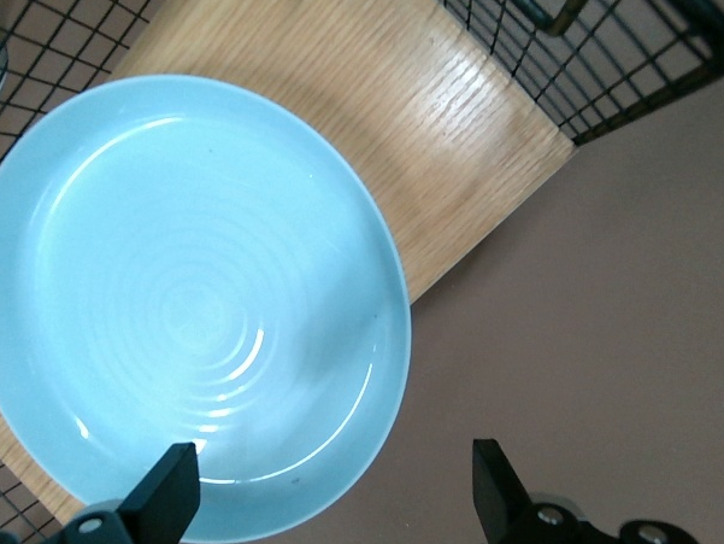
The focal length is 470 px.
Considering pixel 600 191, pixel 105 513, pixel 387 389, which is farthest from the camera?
pixel 600 191

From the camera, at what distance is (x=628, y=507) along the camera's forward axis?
1.110ft

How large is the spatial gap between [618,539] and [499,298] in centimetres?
24.3

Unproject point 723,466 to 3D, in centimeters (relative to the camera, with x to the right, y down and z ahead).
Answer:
(25.6, 13.7, 32.2)

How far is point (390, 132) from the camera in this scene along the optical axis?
0.570 ft

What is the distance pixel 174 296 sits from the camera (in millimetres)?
194

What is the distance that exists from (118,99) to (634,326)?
1.088 ft

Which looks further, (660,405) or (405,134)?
(660,405)

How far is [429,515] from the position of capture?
1.202ft

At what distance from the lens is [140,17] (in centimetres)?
18.3

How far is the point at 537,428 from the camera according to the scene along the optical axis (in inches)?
13.47

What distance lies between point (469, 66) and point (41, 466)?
0.227 meters

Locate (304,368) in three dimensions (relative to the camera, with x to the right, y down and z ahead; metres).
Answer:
(-0.024, 0.039, 0.190)

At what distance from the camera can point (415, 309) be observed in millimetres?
345

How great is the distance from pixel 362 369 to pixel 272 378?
39mm

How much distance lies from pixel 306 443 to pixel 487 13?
0.178 m

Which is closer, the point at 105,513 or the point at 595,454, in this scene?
the point at 105,513

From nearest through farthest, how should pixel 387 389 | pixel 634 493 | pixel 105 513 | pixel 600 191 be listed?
pixel 105 513 < pixel 387 389 < pixel 600 191 < pixel 634 493

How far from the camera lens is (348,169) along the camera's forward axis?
15.8cm

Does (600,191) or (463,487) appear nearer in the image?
(600,191)

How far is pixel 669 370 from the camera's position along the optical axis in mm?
320

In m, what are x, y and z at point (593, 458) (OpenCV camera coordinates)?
(0.171, 0.138, 0.338)

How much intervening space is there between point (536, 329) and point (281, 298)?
0.216 metres
